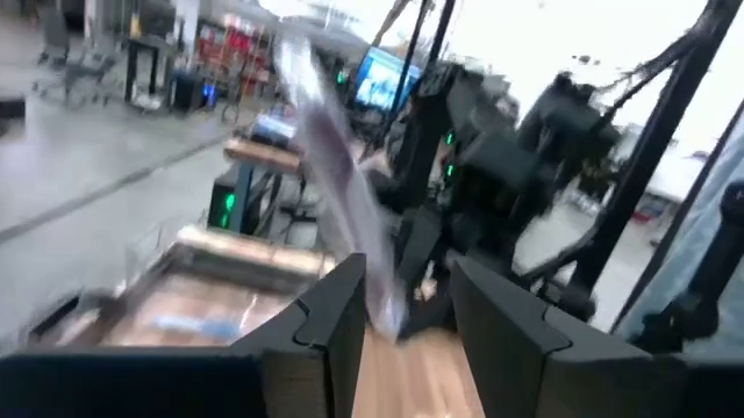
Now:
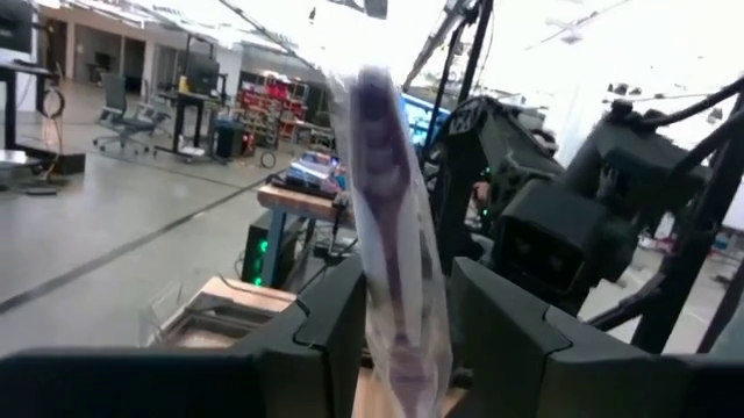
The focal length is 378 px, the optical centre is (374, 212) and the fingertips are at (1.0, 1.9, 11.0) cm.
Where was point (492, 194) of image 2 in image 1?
[455, 150]
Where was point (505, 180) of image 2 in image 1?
[466, 138]
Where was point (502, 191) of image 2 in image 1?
[463, 147]
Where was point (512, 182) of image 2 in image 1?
[471, 139]
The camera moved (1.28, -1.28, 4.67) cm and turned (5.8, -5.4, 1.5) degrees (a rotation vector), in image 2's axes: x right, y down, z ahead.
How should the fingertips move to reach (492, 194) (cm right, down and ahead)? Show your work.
In image 1: (455, 150)
Lens distortion: small
Corrected for the turn = (455, 150) rotated by (-5.8, 5.4, -1.5) degrees = (491, 185)
Disparity in y = 185 - 194 = -9 px, too small to triangulate
Estimated depth ≈ 34.3 cm
Right of the camera = (x - centre x) · depth / focal length = (492 - 374) · 34.3 / 378 = 10.7 cm
Down from the camera = (y - centre y) · depth / focal length = (194 - 212) · 34.3 / 378 = -1.6 cm
Offset = (right, down, depth) - fingertips = (10.7, -1.6, 34.3) - (1.0, 1.9, 11.0) = (9.7, -3.5, 23.3) cm
Would closing now pinch that exact spot? no
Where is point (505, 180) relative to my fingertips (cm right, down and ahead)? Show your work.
In image 1: (466, 138)
Lens distortion: small
Corrected for the turn = (466, 138) rotated by (-5.8, 5.4, -1.5) degrees = (502, 173)
Disparity in y = 173 - 180 = -7 px, too small to triangulate
Estimated depth ≈ 33.3 cm
Right of the camera = (x - centre x) · depth / focal length = (505 - 374) · 33.3 / 378 = 11.5 cm
Down from the camera = (y - centre y) · depth / focal length = (180 - 212) · 33.3 / 378 = -2.8 cm
Offset = (right, down, depth) - fingertips = (11.5, -2.8, 33.3) - (1.0, 1.9, 11.0) = (10.5, -4.7, 22.3) cm
Would closing now pinch that exact spot? no
